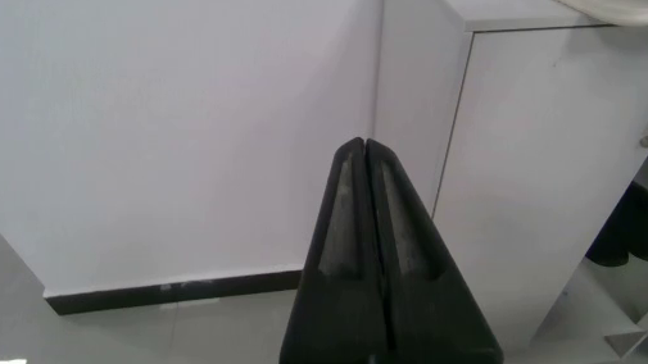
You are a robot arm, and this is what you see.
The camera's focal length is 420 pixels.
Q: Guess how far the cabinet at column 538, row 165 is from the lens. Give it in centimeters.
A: 37.5 centimeters
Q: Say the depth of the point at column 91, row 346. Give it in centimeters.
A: 78.3 centimeters
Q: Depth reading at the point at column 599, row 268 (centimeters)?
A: 70.7 centimeters
